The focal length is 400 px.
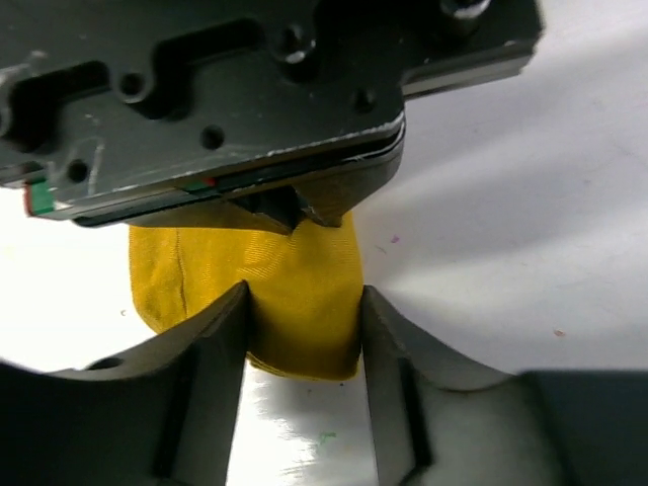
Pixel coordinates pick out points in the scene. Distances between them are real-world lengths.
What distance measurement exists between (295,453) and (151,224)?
114 millimetres

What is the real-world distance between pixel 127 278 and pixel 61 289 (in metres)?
0.036

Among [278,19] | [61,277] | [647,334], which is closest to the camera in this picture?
[278,19]

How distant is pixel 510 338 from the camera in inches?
5.69

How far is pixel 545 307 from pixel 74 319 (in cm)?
20.2

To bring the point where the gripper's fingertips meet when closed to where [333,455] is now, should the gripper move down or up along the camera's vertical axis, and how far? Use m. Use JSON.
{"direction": "down", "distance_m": 0.063}

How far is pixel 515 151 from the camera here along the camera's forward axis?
0.154 m

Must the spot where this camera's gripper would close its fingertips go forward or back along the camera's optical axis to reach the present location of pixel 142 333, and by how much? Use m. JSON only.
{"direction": "forward", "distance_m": 0.026}

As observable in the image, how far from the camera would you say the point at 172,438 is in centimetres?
7.2

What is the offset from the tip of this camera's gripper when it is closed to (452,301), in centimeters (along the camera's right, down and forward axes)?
(5.5, 0.4, 0.1)

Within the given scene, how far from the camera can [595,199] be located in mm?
146

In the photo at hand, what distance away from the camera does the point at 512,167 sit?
0.153 meters

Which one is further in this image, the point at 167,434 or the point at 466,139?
the point at 466,139

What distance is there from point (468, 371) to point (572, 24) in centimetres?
15.9

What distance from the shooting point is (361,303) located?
0.144m

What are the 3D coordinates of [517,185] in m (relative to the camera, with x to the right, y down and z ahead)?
(0.075, -0.023, 0.152)

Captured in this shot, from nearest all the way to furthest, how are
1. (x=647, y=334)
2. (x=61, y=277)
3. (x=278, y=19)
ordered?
1. (x=278, y=19)
2. (x=647, y=334)
3. (x=61, y=277)

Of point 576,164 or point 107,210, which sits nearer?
point 107,210

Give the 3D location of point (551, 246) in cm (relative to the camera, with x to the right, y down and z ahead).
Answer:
(8.5, 0.0, 14.6)

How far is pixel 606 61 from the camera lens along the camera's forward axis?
5.99 inches

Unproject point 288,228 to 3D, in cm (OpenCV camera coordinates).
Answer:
(-1.1, -0.6, 12.8)

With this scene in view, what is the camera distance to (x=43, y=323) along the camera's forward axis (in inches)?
7.34

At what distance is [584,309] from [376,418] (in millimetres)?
89

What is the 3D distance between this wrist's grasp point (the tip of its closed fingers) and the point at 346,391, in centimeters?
4.2

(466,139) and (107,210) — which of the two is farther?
(466,139)

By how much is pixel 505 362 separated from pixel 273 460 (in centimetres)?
9.6

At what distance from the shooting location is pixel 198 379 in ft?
0.282
